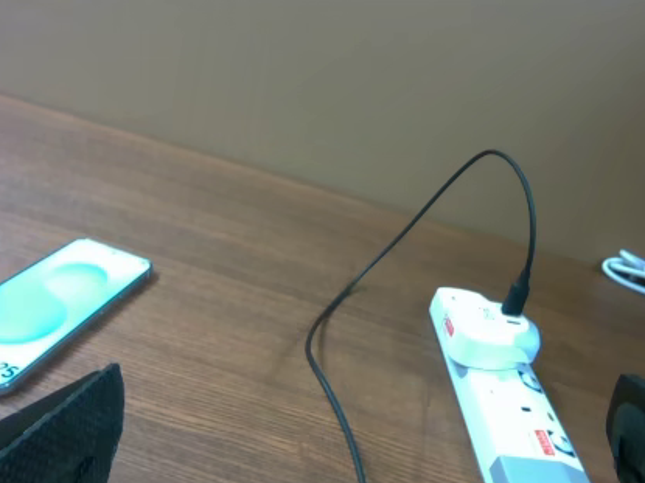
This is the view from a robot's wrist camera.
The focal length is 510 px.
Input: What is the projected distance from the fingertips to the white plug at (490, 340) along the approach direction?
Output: 0.219 m
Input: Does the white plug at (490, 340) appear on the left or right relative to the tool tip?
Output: right
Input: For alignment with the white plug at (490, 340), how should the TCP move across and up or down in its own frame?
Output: right: 0.087 m and down: 0.162 m
